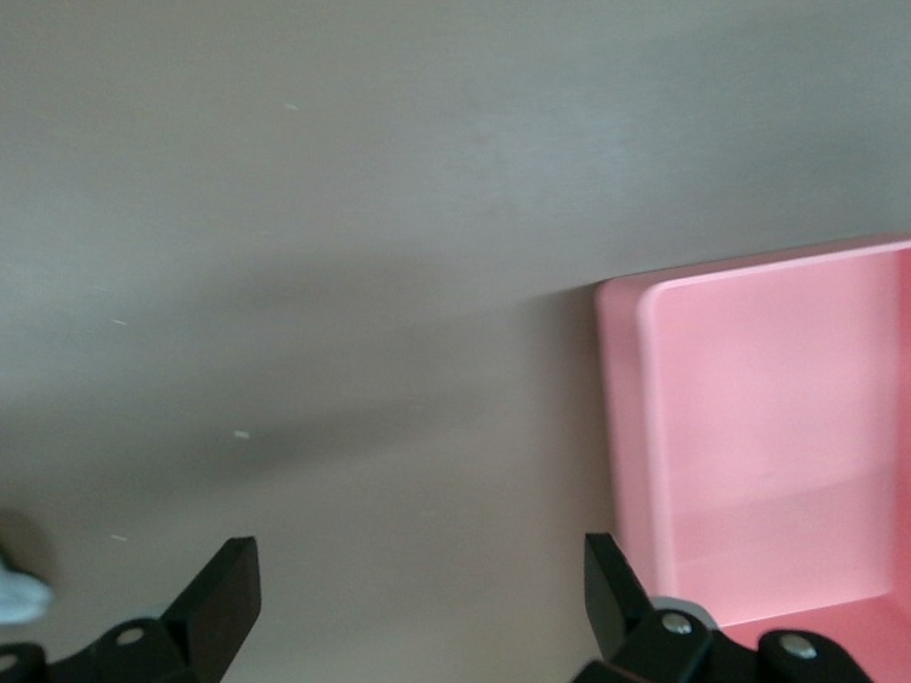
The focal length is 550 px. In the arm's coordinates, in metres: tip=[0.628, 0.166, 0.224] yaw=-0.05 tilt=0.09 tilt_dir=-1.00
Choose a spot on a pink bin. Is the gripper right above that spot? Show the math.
Pink bin: at (757, 370)
Going straight down, the gripper lands at: (422, 367)
Gap right in the picture: about 0.248 m
Gap up in the picture: about -0.010 m
Picture right, in the arm's axes = (cos(yaw), sin(yaw)) = (cos(-0.05), sin(-0.05)) = (0.999, -0.050)
Picture up, in the arm's axes = (-sin(yaw), cos(yaw)) = (0.050, 0.999)
Move = gap right * picture right + gap up * picture up = 0.248 * (0.999, -0.050) + (-0.010) * (0.050, 0.999) = (0.247, -0.022) m
New position = tip + move = (0.628, 0.166) + (0.247, -0.022) = (0.875, 0.144) m
Distance to move = sqrt(0.247^2 + (-0.022)^2) = 0.248 m
Lined up (within 0.02 m)? 0.248 >= 0.02, so no
